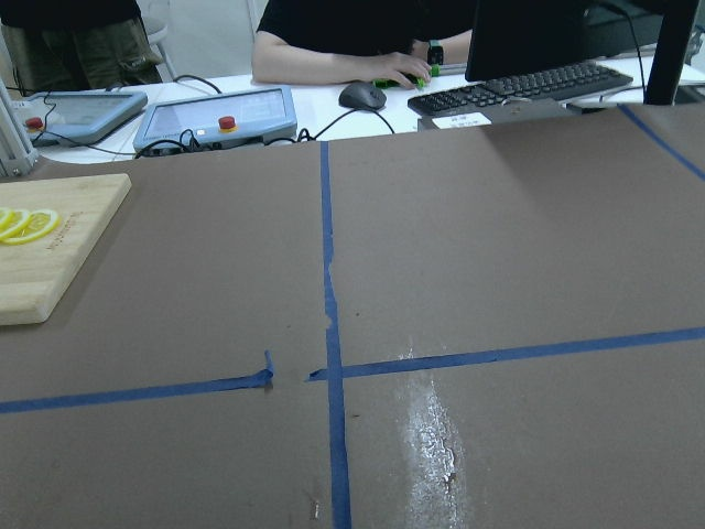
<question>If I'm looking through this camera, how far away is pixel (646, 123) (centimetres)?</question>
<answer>64.6 cm</answer>
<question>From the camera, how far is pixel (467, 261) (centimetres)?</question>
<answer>45.0 cm</answer>
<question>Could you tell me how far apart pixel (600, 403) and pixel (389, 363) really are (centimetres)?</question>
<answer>13.9 cm</answer>
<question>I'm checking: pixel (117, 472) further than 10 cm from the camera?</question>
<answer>yes</answer>
